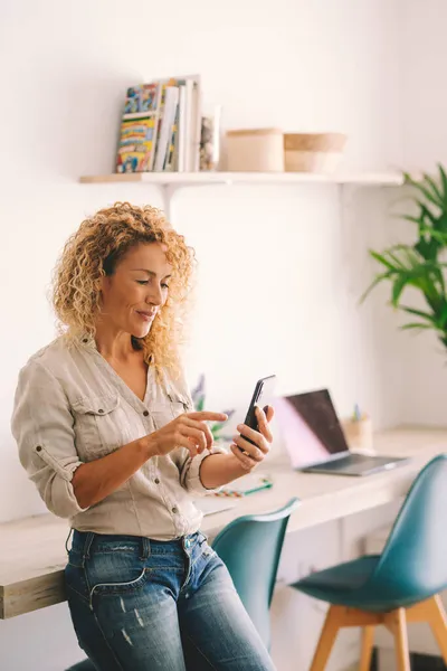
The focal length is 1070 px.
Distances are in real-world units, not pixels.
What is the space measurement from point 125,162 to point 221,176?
0.83ft

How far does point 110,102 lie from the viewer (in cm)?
278

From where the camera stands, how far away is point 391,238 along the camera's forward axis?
152 inches

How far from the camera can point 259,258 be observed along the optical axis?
3.29 m

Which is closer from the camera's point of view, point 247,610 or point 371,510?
point 247,610

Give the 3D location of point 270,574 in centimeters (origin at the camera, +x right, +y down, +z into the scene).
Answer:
(10, 50, 225)

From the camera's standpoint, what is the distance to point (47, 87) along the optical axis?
2.60 meters

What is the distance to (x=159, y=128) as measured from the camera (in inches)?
107

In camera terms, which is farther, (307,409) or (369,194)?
(369,194)

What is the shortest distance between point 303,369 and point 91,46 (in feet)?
4.21

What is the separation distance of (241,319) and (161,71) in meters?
0.77

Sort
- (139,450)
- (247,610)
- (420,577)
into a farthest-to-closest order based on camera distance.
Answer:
(420,577) → (247,610) → (139,450)

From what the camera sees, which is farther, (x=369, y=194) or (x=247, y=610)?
(x=369, y=194)

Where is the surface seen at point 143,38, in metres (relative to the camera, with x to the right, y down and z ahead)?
(-0.22, -0.80, 2.88)

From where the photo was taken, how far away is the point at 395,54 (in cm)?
382

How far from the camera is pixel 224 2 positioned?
10.3 feet

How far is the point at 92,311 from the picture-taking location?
1970 millimetres

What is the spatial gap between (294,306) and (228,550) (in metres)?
1.47

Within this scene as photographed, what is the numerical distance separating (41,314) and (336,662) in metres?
1.74

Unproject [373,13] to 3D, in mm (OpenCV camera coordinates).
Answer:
(521, -1115, 3707)

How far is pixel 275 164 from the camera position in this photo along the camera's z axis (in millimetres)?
2982

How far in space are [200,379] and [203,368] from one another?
7 cm

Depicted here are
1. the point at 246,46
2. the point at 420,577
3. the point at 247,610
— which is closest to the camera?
the point at 247,610
